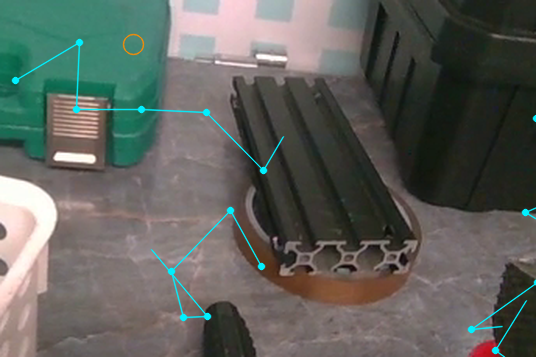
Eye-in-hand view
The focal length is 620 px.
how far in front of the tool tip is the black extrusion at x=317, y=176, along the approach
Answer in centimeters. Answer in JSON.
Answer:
{"result_cm": 18.9}
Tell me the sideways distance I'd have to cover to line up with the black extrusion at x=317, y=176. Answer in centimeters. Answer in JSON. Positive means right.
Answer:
{"right_cm": 3.7}
